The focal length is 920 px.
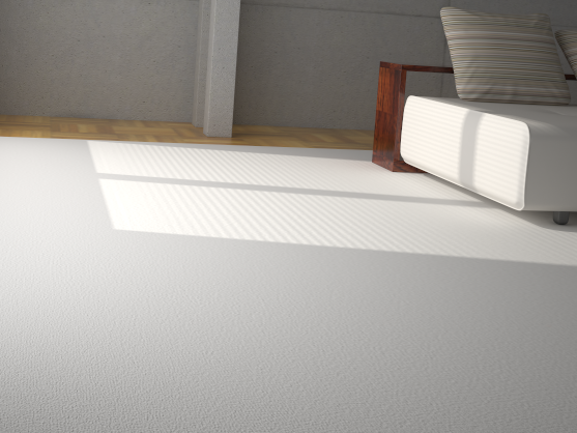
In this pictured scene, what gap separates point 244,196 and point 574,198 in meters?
1.67

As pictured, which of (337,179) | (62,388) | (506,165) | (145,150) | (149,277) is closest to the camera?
(62,388)

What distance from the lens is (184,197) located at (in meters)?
4.76

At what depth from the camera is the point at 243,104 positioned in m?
8.22

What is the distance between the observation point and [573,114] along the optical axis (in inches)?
217

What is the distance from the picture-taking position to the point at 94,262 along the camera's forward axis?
3410mm

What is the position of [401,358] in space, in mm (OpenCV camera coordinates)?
(319, 401, 2698)

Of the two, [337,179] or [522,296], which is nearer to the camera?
[522,296]

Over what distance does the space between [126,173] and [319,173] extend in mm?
1260

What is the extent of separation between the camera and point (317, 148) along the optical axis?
7.02 meters

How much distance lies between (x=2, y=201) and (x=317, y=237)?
151cm

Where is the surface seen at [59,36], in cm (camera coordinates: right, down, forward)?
(-197, -154, 768)

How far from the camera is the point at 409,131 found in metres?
5.93

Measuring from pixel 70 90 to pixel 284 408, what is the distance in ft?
19.8

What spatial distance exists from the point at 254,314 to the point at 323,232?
50.5 inches

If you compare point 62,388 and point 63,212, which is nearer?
point 62,388

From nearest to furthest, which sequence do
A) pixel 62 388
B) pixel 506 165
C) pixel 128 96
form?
pixel 62 388 → pixel 506 165 → pixel 128 96

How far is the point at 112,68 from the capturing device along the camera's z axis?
25.8 ft

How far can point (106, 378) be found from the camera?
2369mm

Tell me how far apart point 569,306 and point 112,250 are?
5.61 ft

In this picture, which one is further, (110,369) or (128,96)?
(128,96)

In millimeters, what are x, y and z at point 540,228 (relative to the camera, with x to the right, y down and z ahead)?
(1251, 52, 4688)

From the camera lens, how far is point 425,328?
2.98m
